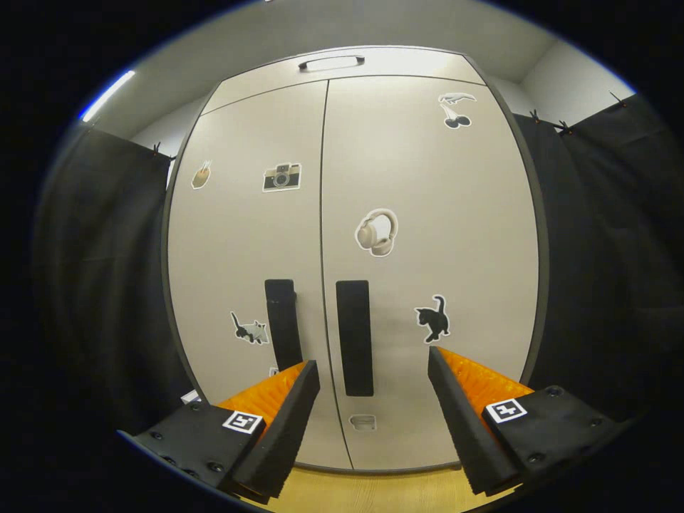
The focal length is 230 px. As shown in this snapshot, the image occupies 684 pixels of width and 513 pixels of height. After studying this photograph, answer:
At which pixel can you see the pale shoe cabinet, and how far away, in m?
(407, 178), 0.233 m

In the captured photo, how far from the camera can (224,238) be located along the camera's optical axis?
26.8cm

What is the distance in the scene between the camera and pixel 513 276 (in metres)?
0.205

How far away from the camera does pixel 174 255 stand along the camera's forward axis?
289 millimetres

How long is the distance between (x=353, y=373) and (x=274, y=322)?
10.4cm

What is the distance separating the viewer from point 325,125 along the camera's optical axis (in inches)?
9.99

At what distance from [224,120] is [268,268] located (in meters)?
0.315

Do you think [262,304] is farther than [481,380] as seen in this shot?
Yes

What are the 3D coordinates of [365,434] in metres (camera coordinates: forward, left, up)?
(0.238, -0.024, -0.298)

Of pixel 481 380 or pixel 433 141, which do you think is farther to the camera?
pixel 433 141

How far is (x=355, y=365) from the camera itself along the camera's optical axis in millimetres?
207

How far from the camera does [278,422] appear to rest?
72 mm

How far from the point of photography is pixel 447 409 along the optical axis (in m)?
0.084

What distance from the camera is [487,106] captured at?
0.213m

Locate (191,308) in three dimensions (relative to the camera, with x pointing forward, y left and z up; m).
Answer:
(0.285, 0.232, -0.087)

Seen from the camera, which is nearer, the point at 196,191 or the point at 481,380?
the point at 481,380

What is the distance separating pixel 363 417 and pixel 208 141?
53.6 centimetres

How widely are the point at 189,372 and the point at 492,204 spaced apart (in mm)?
538
